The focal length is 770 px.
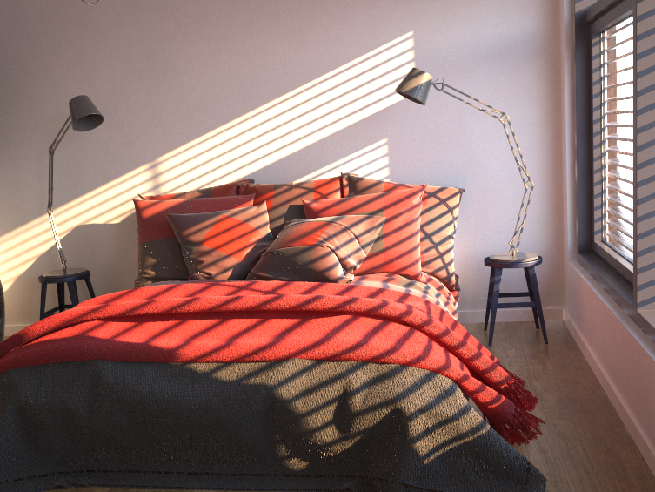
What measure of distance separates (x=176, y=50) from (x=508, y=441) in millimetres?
3390

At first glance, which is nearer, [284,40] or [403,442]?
[403,442]

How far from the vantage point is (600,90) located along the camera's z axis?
14.5 feet

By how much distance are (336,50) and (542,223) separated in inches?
66.8

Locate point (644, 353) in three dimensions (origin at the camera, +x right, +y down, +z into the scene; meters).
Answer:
(1.18, 0.40, 2.86)

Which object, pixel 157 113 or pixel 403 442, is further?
pixel 157 113

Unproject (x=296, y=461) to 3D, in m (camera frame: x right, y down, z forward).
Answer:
(-0.12, 0.81, 2.87)

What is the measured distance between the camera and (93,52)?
16.9ft

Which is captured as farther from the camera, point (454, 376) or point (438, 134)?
point (438, 134)

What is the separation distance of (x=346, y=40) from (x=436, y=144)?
866mm

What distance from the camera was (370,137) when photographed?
4.96m

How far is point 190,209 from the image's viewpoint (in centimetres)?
465

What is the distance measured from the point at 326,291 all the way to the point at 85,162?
2597mm

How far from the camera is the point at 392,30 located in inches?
190

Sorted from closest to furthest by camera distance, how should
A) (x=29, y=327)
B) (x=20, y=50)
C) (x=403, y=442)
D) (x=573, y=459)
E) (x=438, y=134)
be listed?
(x=403, y=442), (x=573, y=459), (x=29, y=327), (x=438, y=134), (x=20, y=50)

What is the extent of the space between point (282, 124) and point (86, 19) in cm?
148

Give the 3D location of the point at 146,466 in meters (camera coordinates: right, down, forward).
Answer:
(-0.70, 0.86, 2.97)

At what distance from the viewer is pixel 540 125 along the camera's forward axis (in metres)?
4.79

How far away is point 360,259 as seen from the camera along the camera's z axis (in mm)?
4194

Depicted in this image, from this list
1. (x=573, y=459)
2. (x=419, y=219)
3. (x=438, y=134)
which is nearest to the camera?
(x=573, y=459)

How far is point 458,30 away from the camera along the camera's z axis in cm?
478

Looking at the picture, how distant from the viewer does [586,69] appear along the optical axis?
4.46 metres

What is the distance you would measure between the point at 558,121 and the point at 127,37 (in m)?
2.83
